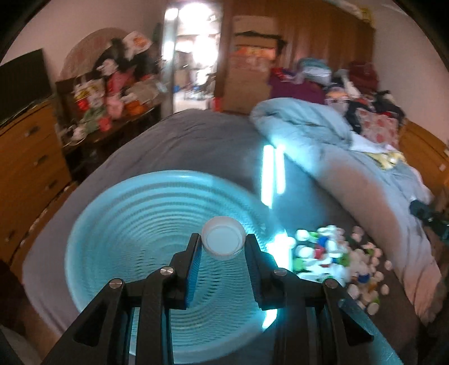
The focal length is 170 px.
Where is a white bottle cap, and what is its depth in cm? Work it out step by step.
Pixel: (224, 239)
Edge pixels: (204, 224), (241, 249)
Size in the image = √((241 − 204)² + (249 − 224)²) = 45 px
Real size ≈ 3.1 cm
Distance = focal length × real size ÷ size in the image = 170 × 3.1 ÷ 45 = 11.7 cm
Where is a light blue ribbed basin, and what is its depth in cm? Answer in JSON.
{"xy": [135, 225], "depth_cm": 32.5}
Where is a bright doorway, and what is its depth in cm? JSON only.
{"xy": [194, 56], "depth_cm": 345.8}
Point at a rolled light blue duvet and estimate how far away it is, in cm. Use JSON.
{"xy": [323, 135], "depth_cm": 83.7}
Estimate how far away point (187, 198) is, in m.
0.368
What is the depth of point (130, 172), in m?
0.511
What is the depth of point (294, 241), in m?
0.386
